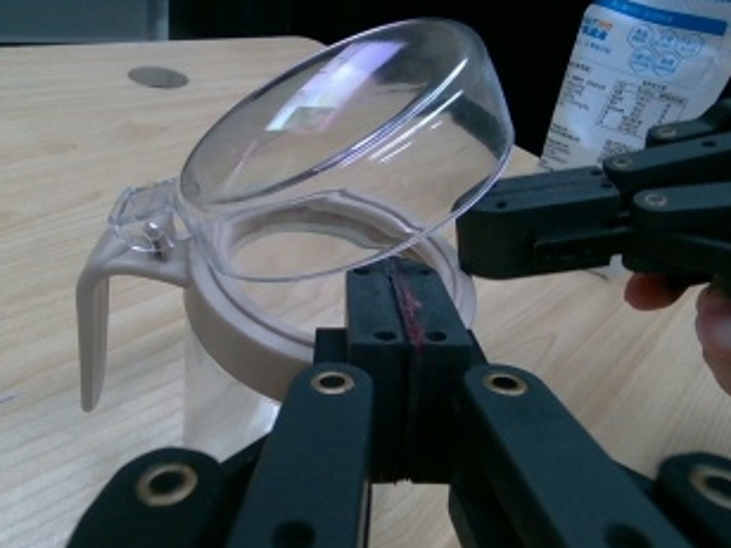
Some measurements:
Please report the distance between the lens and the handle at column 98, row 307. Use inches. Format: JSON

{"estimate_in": 5.5}

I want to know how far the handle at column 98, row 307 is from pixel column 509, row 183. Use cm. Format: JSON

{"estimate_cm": 11.9}

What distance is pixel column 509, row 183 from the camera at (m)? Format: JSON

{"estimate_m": 0.143}

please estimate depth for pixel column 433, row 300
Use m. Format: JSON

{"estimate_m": 0.094}

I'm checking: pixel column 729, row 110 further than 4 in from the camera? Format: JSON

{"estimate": true}

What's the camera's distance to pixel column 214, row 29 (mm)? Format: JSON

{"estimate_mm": 1968}

